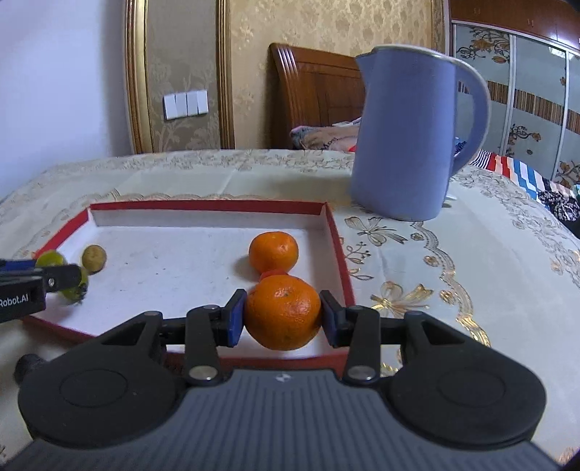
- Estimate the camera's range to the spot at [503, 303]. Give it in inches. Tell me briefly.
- The depth of the spot at [503, 303] is 7.7 inches.
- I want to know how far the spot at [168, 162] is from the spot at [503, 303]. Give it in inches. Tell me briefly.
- As the crow flies, the spot at [168, 162] to the spot at [503, 303] is 24.8 inches.
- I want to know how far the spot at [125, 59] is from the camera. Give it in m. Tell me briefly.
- Seen from the camera, the spot at [125, 59] lies at a depth of 0.667 meters.
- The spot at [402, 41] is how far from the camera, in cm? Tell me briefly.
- In this image, the depth of the spot at [402, 41] is roughly 159.8 centimeters.
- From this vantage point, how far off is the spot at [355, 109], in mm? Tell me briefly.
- Looking through the camera, the spot at [355, 109] is about 1387 millimeters away.
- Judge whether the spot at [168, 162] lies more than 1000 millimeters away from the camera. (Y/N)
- N
